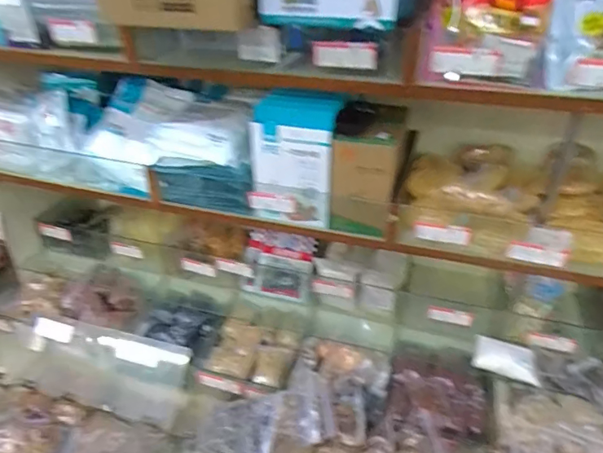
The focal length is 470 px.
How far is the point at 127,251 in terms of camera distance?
124.2cm

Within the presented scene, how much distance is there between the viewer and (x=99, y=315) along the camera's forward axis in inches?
45.16

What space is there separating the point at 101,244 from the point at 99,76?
0.489m

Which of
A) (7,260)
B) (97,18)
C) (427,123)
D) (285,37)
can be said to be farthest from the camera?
(7,260)

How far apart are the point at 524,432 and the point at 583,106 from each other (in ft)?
1.893

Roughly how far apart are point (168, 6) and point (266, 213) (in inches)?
15.74

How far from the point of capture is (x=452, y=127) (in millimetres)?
1154

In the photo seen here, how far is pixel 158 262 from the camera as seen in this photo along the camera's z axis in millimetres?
1237

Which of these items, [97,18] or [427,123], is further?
[427,123]

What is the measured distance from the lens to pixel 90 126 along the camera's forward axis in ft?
3.366

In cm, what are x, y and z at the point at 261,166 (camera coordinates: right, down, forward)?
(-7.4, -11.0, 85.5)

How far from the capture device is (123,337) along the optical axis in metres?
1.074

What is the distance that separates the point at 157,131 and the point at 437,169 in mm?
599

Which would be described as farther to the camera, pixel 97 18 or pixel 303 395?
pixel 303 395

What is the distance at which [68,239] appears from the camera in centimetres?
131.2

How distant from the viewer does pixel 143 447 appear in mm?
989

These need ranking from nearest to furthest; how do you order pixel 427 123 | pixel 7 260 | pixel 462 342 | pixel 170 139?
pixel 170 139
pixel 462 342
pixel 427 123
pixel 7 260

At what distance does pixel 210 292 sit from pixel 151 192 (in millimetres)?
338

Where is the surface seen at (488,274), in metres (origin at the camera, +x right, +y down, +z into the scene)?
(0.484, 0.125, 1.207)

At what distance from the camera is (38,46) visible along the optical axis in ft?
2.921

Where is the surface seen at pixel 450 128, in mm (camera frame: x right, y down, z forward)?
(368, -243, 1154)

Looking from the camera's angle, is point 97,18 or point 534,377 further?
point 534,377

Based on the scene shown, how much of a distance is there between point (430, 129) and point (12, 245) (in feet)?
3.927
